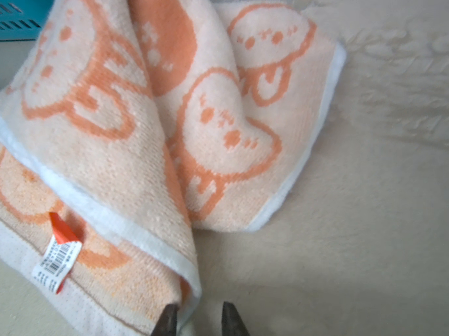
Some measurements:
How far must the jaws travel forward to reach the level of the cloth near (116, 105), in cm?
2.2 centimetres

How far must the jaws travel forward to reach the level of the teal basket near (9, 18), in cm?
14.7 centimetres

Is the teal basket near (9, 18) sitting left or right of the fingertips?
left

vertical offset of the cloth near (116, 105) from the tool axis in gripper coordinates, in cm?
7.8 centimetres up

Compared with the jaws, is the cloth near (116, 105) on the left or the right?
left

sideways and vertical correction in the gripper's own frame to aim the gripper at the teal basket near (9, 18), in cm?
14.2 centimetres left, 12.3 centimetres up

